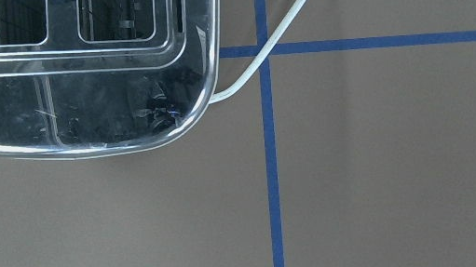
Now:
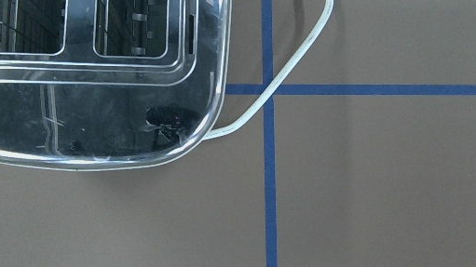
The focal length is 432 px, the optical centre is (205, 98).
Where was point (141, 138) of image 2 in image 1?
[136, 123]
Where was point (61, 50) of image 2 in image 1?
[46, 39]
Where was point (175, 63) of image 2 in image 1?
[165, 44]
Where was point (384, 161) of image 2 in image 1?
[382, 114]
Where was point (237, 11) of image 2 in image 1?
out of view
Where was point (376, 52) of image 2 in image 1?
[372, 4]
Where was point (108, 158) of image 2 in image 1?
[105, 145]
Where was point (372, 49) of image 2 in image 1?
[367, 1]
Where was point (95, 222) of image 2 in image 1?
[100, 194]
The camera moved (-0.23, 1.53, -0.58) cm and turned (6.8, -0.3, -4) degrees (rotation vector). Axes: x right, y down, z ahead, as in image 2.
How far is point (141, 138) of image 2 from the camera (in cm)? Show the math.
Match in image 1: (136, 123)
Lens distortion: small
Without the rotation = (136, 123) rotated by (-6.8, 0.3, 4) degrees = (134, 170)
Disparity in y = 170 - 138 = 32 px
Pixels from centre = 170 - 98 = 72 px
Depth = (focal length * move down - pixels from centre * move ahead) / disparity = (432 * 1.53 - 72 * (-0.58)) / 32 = (660.96 - (-41.76)) / 32 = 702.72 / 32 = 22.0 cm
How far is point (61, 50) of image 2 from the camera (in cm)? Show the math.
Match in image 1: (46, 39)
Lens distortion: small
Without the rotation = (46, 39) rotated by (-6.8, 0.3, 4) degrees = (53, 80)
Disparity in y = 80 - 50 = 30 px
Pixels from centre = 80 - 98 = -18 px
Depth = (focal length * move down - pixels from centre * move ahead) / disparity = (432 * 1.53 - (-18) * (-0.58)) / 30 = (660.96 - 10.44) / 30 = 650.52 / 30 = 21.7 cm
